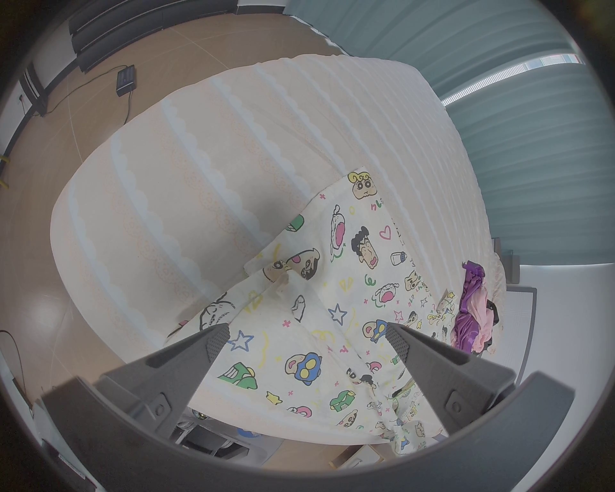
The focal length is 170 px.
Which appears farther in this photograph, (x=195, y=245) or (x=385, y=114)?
(x=385, y=114)

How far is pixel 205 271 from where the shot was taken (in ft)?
0.48

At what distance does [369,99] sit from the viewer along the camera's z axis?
279mm

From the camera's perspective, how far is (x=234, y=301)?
5.26 inches

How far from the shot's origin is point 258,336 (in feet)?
0.46

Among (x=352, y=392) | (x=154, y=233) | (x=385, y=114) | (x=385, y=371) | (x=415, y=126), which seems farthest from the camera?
(x=415, y=126)

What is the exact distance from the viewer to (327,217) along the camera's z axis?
7.95 inches

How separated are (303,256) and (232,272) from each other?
7.6cm

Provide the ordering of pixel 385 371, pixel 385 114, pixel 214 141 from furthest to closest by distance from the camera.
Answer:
pixel 385 114
pixel 385 371
pixel 214 141

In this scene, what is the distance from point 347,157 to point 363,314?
0.23m

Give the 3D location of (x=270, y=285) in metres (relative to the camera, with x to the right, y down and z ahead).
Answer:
(-0.033, 0.037, 0.151)

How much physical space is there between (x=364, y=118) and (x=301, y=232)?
0.27m

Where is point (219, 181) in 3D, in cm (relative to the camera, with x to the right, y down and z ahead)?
(-9.1, -6.8, 15.5)

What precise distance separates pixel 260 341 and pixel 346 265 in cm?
13.9

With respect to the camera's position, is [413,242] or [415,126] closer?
[413,242]

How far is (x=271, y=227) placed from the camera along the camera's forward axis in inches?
7.00

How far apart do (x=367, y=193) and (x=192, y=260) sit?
0.24 m

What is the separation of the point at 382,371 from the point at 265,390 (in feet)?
0.71

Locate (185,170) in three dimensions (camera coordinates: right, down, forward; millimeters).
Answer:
(-125, -78, 139)

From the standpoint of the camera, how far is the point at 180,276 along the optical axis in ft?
0.44

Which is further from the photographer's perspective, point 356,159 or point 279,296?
point 356,159

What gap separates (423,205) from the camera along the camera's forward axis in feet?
1.05

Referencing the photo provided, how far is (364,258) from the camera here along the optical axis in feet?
0.76
